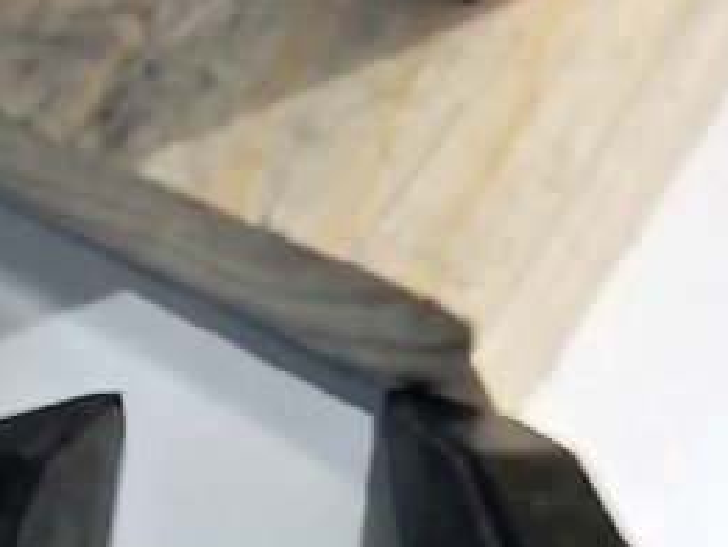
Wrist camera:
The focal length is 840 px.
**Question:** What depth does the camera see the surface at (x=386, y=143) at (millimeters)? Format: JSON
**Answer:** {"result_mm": 94}

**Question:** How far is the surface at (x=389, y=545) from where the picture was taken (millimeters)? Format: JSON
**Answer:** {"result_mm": 92}

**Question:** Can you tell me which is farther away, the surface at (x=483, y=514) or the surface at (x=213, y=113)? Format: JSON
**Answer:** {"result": "surface at (x=213, y=113)"}

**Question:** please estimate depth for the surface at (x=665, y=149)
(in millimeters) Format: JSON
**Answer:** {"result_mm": 109}

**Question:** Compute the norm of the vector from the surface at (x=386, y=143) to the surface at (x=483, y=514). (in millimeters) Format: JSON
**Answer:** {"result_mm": 42}

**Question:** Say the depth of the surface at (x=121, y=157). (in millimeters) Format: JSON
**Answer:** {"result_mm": 99}

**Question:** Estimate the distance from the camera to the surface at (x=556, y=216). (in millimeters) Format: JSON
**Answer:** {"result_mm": 89}

